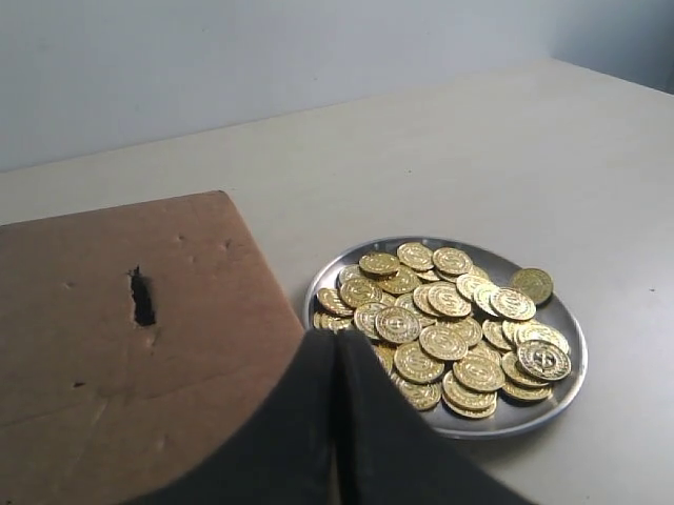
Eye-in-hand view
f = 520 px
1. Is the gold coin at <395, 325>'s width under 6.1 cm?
yes
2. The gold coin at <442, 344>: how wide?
3.3 cm
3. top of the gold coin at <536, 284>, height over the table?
1.8 cm
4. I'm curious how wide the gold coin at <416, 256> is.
2.9 cm
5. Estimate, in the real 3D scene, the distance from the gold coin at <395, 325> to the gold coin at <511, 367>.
8.5 cm
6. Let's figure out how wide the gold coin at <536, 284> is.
3.2 cm
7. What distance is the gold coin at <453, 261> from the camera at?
45.0 cm
